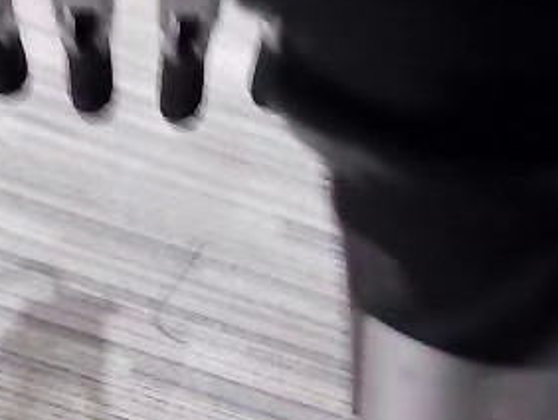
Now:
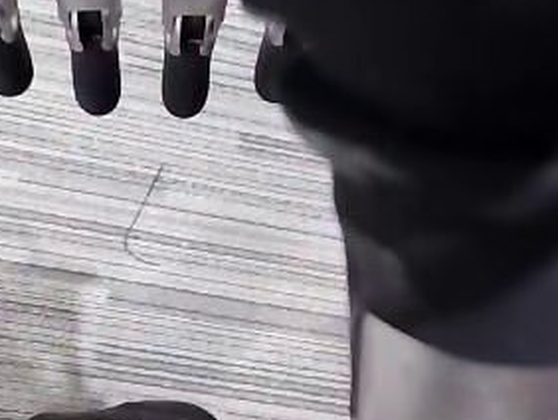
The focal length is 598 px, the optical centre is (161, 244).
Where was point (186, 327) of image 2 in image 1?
[210, 414]
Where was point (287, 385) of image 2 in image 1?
out of view
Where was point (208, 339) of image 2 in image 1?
out of view
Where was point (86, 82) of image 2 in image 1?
on the gripper
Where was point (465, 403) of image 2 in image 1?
on the gripper
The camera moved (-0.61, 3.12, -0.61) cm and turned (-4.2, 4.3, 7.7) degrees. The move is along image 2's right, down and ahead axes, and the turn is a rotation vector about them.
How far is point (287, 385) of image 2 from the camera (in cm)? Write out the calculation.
In image 1: out of view, so can't triangulate
Depth by eye ≈ 57.5 cm
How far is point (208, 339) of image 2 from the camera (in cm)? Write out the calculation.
In image 1: out of view, so can't triangulate
Depth by eye ≈ 57.6 cm
